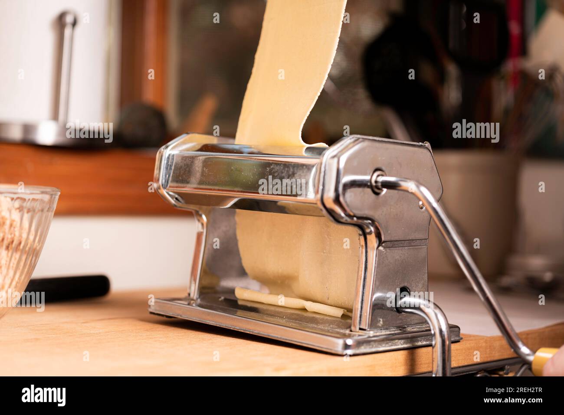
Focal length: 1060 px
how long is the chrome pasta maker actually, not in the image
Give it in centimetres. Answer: 25.2
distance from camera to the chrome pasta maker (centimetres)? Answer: 60.9
